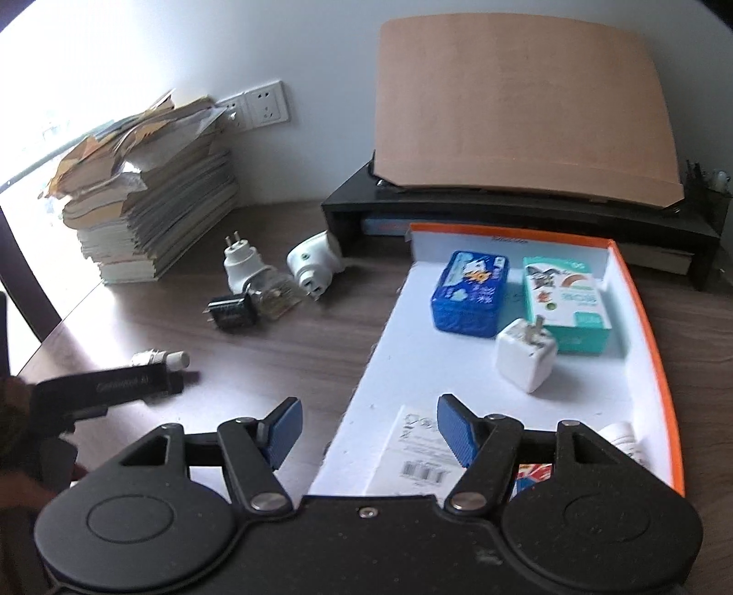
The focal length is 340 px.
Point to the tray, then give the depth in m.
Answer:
[659, 366], 0.170 m

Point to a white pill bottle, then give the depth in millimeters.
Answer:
[625, 439], 157 millimeters

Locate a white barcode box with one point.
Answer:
[421, 451]

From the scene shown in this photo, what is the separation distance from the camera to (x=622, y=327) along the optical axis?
245mm

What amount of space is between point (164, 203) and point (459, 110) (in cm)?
48.1

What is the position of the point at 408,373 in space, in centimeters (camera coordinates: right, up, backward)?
(3.1, -4.3, -27.3)

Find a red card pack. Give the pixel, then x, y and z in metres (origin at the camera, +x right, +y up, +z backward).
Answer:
[533,473], at (0.092, -0.086, -0.162)

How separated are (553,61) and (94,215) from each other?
71.4cm

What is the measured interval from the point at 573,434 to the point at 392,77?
0.45 m

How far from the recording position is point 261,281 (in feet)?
1.19

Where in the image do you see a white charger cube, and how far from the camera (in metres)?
[527,361], 0.216 metres

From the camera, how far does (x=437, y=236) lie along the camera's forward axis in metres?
0.36

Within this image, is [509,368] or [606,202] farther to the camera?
[606,202]

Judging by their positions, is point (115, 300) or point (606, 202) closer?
point (606, 202)

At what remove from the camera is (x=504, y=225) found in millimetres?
348

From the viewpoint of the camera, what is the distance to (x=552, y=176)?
304 millimetres

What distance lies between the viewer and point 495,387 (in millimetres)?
245

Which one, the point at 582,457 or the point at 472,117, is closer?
the point at 582,457

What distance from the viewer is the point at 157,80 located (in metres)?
0.53

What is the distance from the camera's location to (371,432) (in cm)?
23.7

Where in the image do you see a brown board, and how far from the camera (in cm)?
(517, 100), 31.4 cm

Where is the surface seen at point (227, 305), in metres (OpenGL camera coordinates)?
(-0.150, 0.016, -0.341)

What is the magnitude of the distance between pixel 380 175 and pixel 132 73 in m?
0.77
